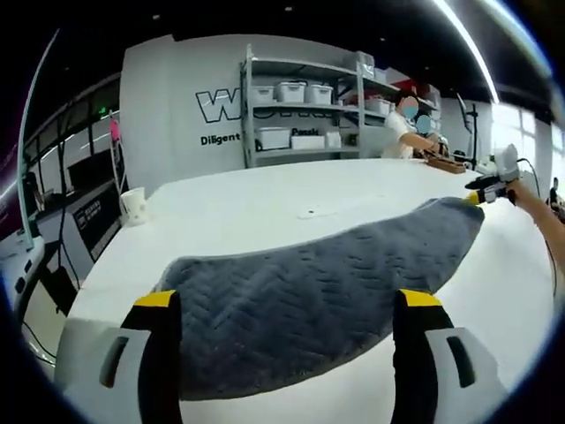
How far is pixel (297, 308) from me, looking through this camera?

16.7cm.

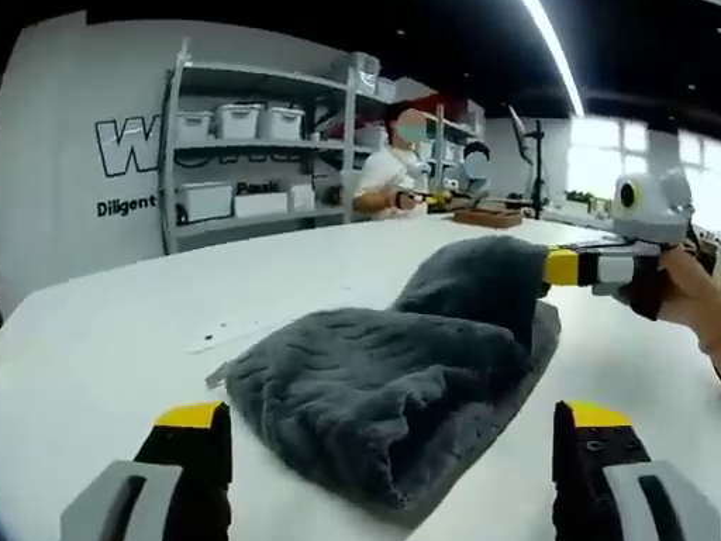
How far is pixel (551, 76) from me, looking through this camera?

314.0cm.

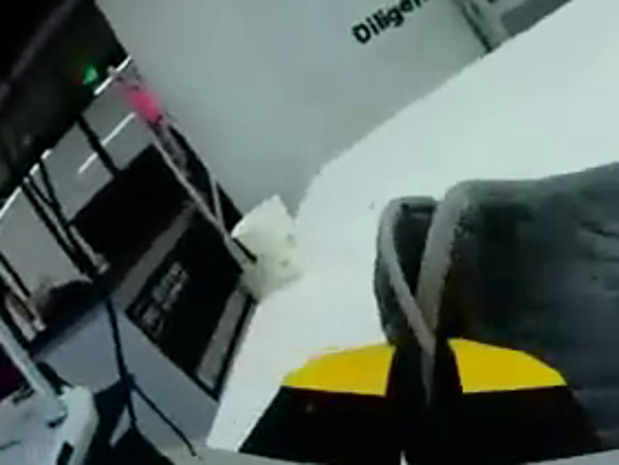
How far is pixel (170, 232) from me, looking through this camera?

234.4cm.

